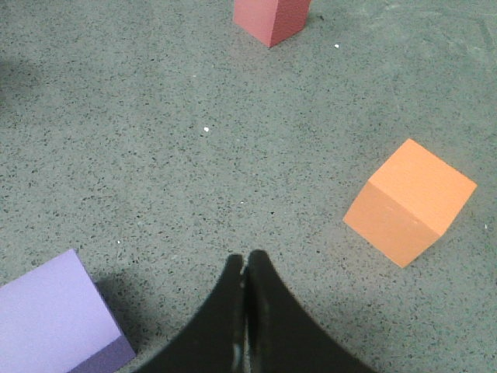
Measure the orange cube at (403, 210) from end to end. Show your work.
True size ≈ 8.4 cm
Opposite edges: (377, 248), (440, 158)
Size in the image = √((440 - 377)² + (248 - 158)²) = 110 px
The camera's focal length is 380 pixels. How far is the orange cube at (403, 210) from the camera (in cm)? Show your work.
Distance = focal length · true size / size in the image = 380 · 8.4 / 110 = 29.0 cm
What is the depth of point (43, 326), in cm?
19.7
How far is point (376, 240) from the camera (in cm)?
30.7
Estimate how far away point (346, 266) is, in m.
0.301
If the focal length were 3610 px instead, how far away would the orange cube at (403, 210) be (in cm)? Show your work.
Distance = focal length · true size / size in the image = 3610 · 8.4 / 110 = 275.7 cm
